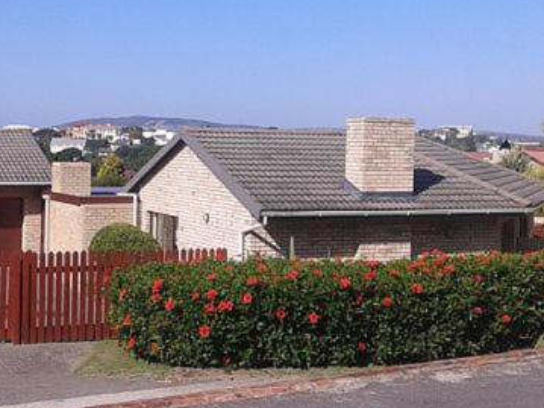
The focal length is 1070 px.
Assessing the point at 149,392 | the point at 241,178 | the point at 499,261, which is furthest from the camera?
the point at 241,178

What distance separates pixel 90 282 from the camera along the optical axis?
49.1 ft

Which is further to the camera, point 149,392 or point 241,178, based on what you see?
point 241,178

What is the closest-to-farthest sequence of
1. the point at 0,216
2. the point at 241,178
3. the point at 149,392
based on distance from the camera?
the point at 149,392, the point at 241,178, the point at 0,216

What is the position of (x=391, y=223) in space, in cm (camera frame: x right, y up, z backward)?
(209, -34, -1869)

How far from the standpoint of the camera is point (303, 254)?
17.8 m

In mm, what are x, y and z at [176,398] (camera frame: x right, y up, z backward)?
(-946, -1923, -10619)

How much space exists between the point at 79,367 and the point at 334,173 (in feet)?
25.9

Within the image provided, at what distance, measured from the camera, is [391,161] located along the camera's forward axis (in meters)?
18.9

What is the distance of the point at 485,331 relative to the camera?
13532mm

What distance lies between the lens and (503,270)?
1371 centimetres

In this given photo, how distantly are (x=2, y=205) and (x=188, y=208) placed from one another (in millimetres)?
10528

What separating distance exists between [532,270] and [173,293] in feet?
15.8

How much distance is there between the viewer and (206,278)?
12.3 metres

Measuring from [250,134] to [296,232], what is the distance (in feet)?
12.4

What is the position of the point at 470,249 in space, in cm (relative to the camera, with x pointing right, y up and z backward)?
(367, -84, -1976)

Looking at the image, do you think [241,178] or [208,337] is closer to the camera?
[208,337]

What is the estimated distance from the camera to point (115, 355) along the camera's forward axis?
13.5 meters

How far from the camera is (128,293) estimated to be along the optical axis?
12946 mm

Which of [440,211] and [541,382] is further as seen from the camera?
[440,211]

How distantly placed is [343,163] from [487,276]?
287 inches

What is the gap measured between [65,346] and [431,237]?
7.46 m

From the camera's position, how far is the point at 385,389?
11.3 metres
